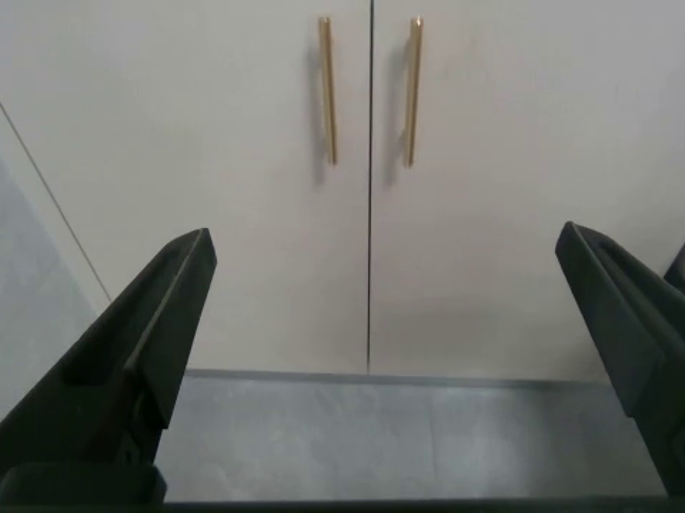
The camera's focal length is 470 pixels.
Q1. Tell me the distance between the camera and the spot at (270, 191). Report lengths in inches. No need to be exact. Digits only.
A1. 21

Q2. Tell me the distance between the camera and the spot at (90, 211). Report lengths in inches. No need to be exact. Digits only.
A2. 22

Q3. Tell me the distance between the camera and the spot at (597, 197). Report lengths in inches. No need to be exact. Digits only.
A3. 20

